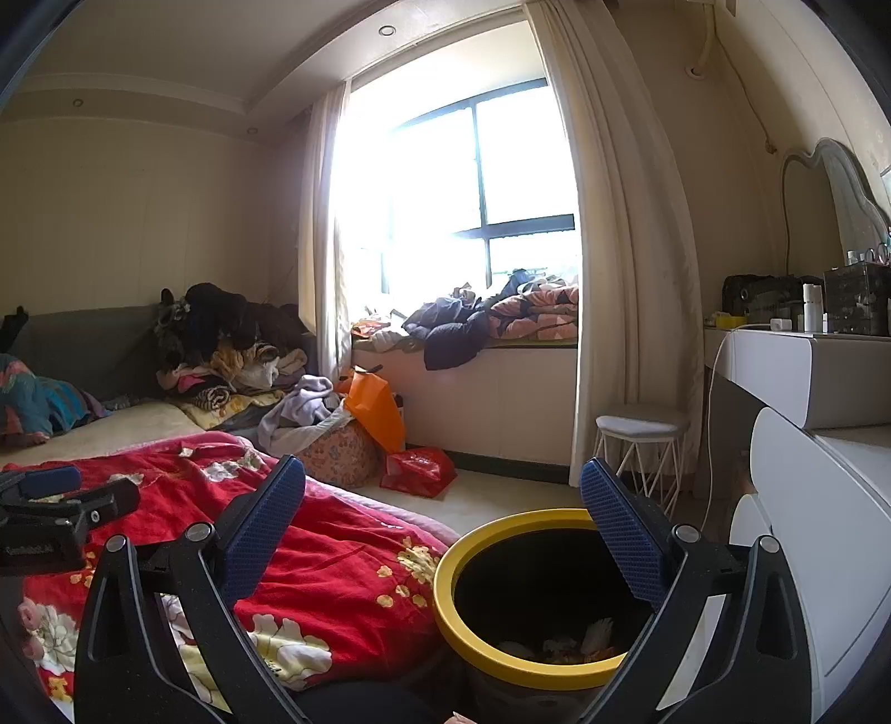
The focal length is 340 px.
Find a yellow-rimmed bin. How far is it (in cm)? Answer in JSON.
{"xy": [527, 579], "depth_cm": 38.9}
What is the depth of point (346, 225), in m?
2.064
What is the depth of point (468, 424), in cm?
175.5
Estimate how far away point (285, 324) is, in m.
2.002
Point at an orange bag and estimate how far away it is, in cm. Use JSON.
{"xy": [369, 400], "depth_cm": 167.2}
